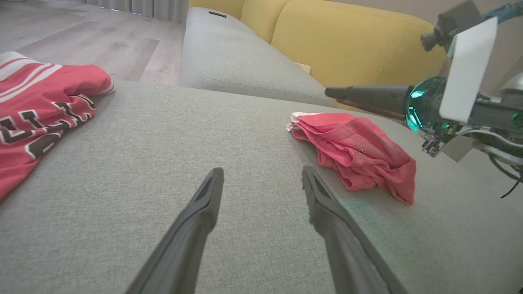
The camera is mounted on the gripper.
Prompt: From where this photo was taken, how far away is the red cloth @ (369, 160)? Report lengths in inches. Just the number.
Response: 10.2

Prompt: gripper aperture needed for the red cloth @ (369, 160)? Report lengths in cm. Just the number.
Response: 8.5

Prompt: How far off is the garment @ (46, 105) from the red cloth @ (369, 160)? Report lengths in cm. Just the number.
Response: 37.3

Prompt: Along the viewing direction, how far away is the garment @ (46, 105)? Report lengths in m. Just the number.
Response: 0.193

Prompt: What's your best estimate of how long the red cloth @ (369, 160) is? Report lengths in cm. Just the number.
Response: 19.3

